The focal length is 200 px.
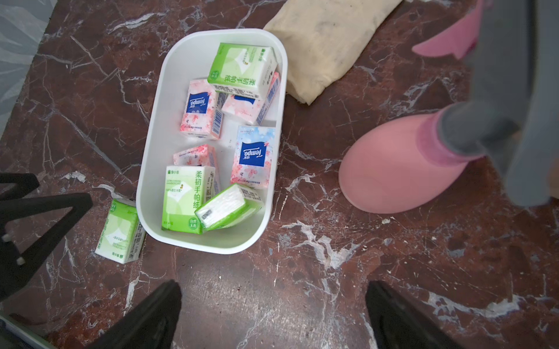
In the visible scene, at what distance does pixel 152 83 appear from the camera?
0.336 meters

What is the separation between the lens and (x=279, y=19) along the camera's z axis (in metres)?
0.299

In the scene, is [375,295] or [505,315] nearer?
[375,295]

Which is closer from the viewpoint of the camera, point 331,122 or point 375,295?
point 375,295

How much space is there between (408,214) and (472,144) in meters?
0.169

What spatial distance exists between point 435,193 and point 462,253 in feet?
0.435

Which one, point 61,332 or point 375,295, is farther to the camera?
point 61,332

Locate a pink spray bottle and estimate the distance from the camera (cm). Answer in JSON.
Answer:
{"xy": [393, 163], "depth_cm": 13.8}

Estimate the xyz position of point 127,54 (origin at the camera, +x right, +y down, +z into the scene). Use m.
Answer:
(-0.264, -0.205, 0.355)

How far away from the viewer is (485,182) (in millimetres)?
225

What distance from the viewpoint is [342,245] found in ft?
0.800

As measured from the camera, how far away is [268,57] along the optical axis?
0.235 metres

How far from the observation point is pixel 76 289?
30.5 cm

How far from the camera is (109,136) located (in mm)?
336

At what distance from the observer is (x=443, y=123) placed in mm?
101

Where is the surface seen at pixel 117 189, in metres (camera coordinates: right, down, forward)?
(-0.253, 0.021, 0.318)

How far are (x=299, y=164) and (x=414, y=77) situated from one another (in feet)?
0.600

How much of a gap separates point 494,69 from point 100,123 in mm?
476
